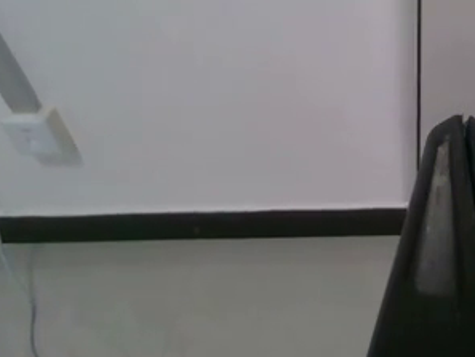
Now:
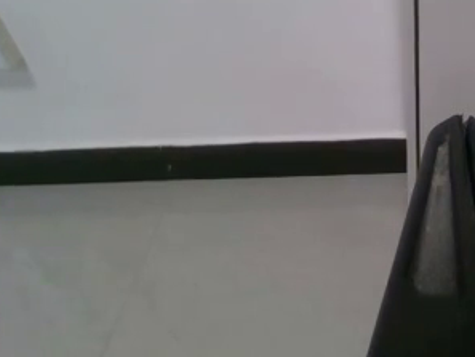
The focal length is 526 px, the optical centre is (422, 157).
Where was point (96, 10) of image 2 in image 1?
[141, 107]
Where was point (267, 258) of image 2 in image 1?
[285, 317]
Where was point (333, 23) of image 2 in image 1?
[346, 118]
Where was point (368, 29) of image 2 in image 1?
[376, 123]
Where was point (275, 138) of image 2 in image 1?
[292, 206]
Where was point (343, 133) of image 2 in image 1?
[351, 203]
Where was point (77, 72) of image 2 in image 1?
[121, 154]
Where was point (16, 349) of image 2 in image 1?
out of view
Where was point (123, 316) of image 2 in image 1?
out of view
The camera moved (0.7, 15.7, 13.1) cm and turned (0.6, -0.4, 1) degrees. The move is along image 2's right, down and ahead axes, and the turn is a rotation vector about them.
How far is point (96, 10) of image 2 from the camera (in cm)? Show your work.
In image 1: (141, 107)
Lens distortion: small
Corrected for the turn = (141, 107) rotated by (-0.6, 0.4, -1) degrees = (145, 118)
Shift in y = 118 - 10 = 108 px
Pixels from centre = 118 - 157 = -39 px
Depth = (focal length * move down - pixels from centre * move ahead) / shift = (526 * 15.7 - (-39) * 13.1) / 108 = (8258.2 - (-510.9)) / 108 = 8769.1 / 108 = 81.2 cm
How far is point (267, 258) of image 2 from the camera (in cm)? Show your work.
In image 1: (285, 317)
Lens distortion: small
Corrected for the turn = (285, 317) rotated by (-0.6, 0.4, -1) degrees = (291, 325)
Shift in y = 325 - 258 = 67 px
Pixels from centre = 325 - 157 = 168 px
Depth = (focal length * move down - pixels from centre * move ahead) / shift = (526 * 15.7 - 168 * 13.1) / 67 = (8258.2 - 2200.8) / 67 = 6057.4 / 67 = 90.4 cm
